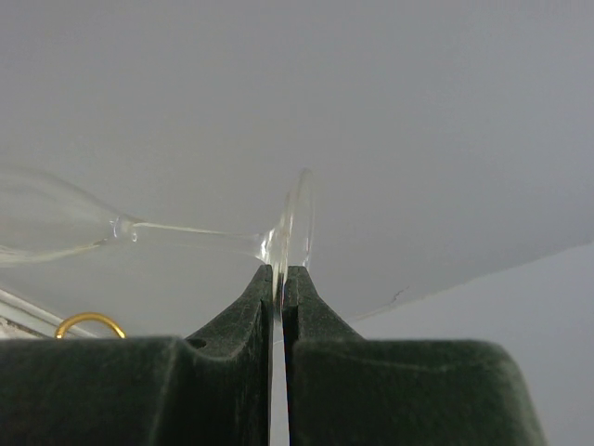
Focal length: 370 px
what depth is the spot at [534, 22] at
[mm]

The depth is 265 mm.

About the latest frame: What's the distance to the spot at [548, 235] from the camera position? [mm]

I'd say 430 mm.

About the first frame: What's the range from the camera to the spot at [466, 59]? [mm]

Roughly 281 mm from the viewpoint.

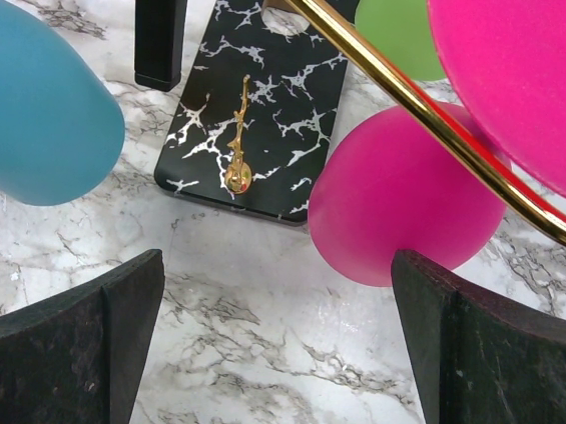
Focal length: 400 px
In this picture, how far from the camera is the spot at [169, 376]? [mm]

Roughly 312 mm from the viewpoint.

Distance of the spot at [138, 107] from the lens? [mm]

Estimated at 369 mm.

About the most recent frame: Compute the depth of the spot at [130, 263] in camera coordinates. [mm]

Estimated at 128 mm.

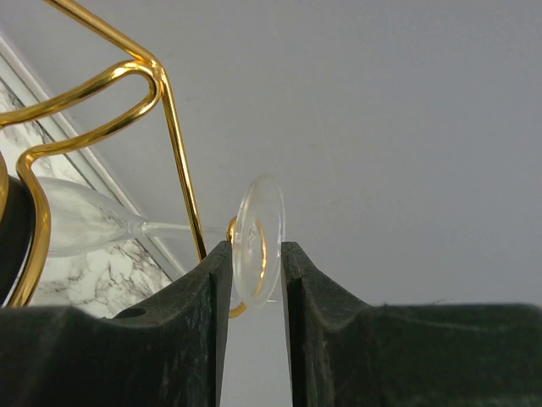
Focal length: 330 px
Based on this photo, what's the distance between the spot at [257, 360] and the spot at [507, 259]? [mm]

They're about 379 mm apart.

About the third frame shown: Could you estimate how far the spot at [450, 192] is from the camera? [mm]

Estimated at 344 mm.

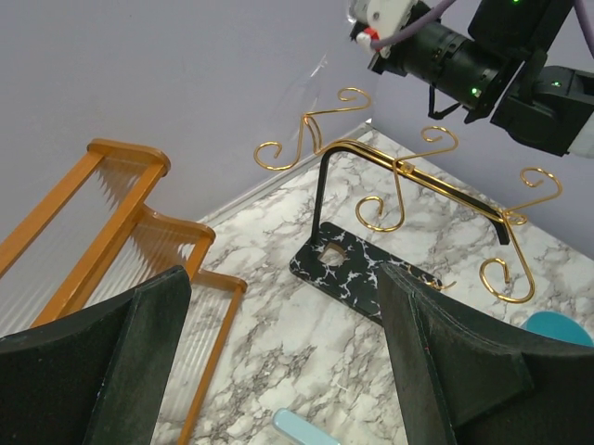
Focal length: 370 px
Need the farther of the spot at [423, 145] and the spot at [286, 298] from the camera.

It would be the spot at [423, 145].

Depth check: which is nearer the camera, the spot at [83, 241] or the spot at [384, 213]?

The spot at [83, 241], by the look of it.

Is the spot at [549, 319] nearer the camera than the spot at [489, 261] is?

yes

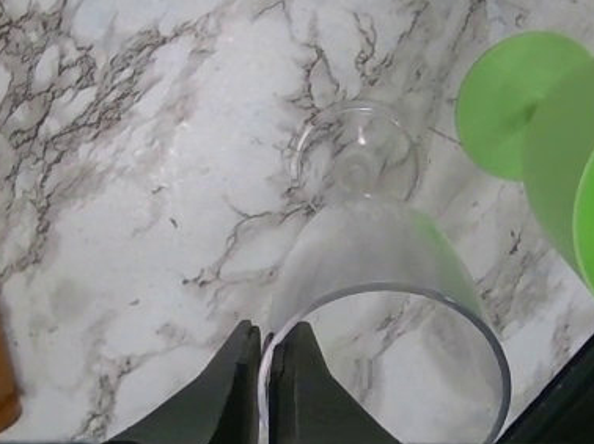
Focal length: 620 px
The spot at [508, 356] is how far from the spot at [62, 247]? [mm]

The distance is about 267 mm.

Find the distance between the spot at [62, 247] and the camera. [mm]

Roughly 346 mm.

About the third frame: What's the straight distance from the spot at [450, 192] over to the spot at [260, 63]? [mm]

I'd say 231 mm.

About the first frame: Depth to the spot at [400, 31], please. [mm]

Depth: 264 mm.

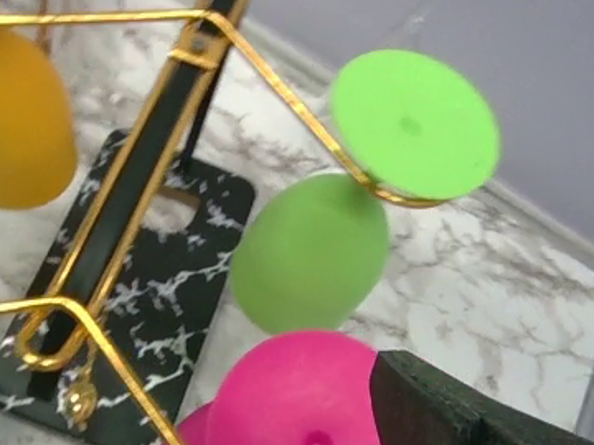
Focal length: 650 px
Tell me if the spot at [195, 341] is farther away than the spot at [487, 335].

no

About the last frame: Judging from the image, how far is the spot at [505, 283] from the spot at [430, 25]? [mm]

~252 mm

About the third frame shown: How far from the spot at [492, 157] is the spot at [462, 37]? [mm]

117 mm

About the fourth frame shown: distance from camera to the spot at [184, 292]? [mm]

About 142 mm.

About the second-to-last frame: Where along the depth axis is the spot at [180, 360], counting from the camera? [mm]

The depth is 367 mm.

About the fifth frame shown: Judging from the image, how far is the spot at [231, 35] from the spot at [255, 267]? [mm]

I get 124 mm.

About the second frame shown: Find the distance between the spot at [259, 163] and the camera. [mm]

Close to 343 mm.

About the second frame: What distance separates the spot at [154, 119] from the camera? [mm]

Depth: 367 mm.

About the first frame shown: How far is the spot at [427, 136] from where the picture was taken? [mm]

The spot at [427, 136] sits about 329 mm away.

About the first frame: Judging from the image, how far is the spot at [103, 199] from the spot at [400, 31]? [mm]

I get 304 mm.

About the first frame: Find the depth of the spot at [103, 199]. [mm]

Maybe 355 mm.

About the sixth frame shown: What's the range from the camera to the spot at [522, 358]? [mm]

I'd say 614 mm.

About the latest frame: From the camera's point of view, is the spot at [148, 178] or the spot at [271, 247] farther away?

The spot at [271, 247] is farther.

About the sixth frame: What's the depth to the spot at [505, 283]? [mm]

Estimated at 650 mm.

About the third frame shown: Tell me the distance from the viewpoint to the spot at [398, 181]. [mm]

It's about 352 mm away.

